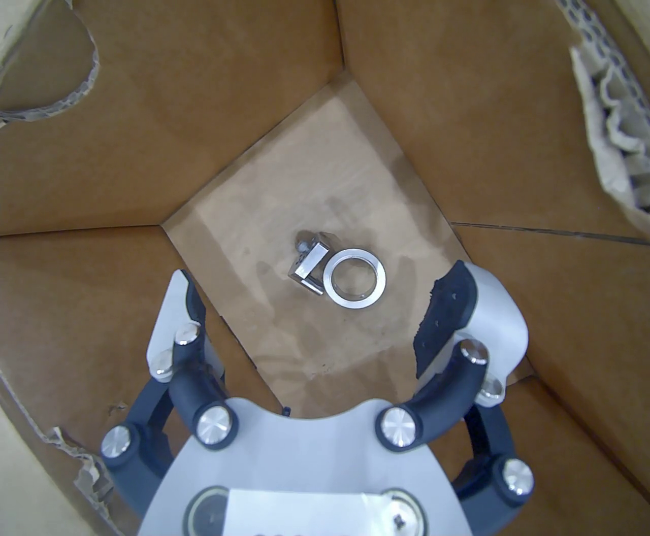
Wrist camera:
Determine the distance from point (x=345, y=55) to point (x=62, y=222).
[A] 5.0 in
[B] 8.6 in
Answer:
B
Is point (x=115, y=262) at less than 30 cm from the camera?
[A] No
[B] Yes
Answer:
B
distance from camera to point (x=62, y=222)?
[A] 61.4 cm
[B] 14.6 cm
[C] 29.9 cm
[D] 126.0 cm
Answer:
B
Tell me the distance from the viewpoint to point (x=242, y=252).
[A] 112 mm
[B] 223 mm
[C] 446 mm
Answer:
B
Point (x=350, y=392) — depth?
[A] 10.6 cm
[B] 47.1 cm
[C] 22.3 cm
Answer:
C
